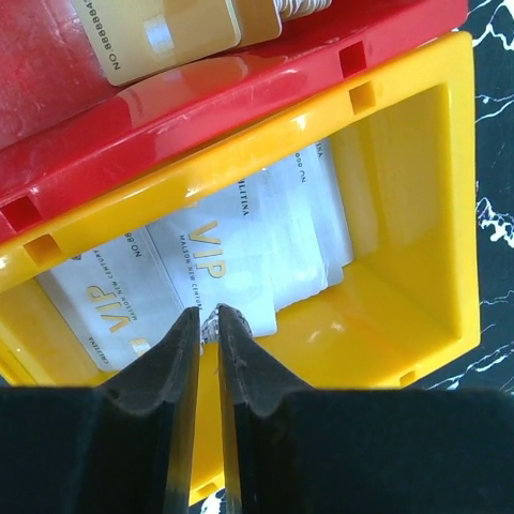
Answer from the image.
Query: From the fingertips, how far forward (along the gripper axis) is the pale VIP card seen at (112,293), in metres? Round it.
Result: In the gripper's forward direction, the gap from the tips to the pale VIP card seen at (112,293) measures 0.02 m.
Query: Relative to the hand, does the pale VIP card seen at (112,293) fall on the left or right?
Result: Relative to the end effector, the pale VIP card seen at (112,293) falls on the left.
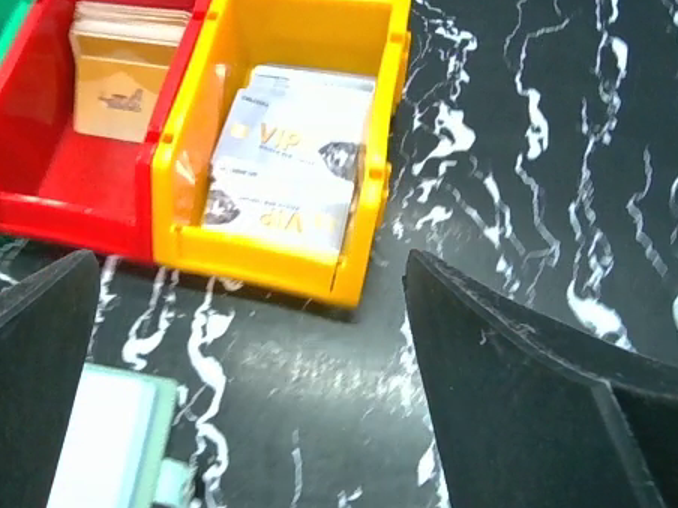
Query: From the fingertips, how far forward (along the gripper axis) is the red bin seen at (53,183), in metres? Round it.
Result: In the gripper's forward direction, the gap from the tips to the red bin measures 0.19 m.
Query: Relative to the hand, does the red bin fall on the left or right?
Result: Relative to the end effector, the red bin falls on the left.
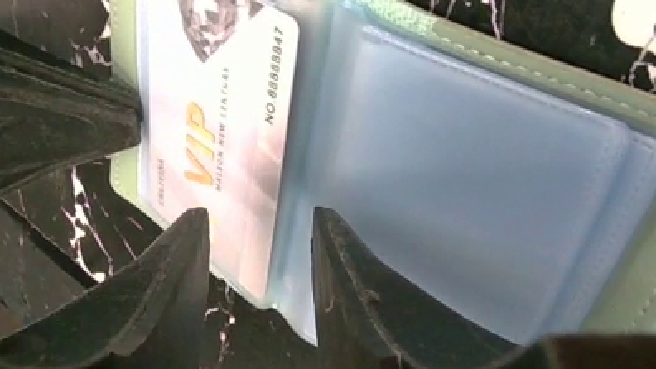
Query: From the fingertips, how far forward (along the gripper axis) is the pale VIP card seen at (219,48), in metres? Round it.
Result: In the gripper's forward direction, the gap from the tips to the pale VIP card measures 0.04 m.
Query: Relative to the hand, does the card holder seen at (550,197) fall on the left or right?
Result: Relative to the end effector, the card holder seen at (550,197) falls on the right.
